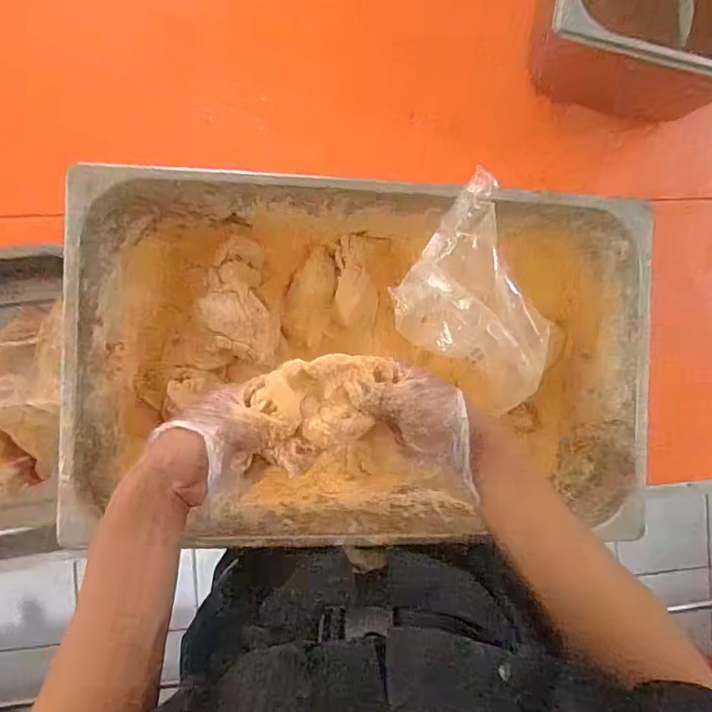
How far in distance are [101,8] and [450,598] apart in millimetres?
849

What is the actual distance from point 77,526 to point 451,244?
0.399 metres

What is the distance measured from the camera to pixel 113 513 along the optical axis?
1.211ft

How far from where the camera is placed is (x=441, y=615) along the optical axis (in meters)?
0.335

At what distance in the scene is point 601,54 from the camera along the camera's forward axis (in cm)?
65.0

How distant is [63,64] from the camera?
65.0 centimetres

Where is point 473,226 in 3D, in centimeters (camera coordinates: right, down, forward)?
(10.1, -11.2, 43.8)

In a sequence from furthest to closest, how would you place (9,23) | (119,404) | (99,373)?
(9,23), (119,404), (99,373)

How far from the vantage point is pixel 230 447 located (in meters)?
0.386

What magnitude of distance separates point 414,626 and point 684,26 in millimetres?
712

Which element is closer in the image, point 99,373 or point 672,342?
point 99,373

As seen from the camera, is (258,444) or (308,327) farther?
(308,327)

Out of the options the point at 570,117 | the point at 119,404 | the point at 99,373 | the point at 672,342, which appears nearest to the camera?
the point at 99,373

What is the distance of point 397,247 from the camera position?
1.906ft

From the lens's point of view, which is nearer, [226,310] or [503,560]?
[503,560]

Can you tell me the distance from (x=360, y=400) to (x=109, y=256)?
281 millimetres

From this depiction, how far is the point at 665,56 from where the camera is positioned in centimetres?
60.4

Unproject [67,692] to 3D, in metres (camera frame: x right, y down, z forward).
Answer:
(-0.188, 0.219, 0.331)

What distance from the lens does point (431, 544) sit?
0.439 m

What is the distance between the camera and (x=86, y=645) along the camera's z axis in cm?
34.4

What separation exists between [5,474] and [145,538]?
282 mm

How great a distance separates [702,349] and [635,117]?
0.346m

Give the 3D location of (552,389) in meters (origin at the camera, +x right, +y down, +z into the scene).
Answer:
(0.237, 0.040, 0.616)
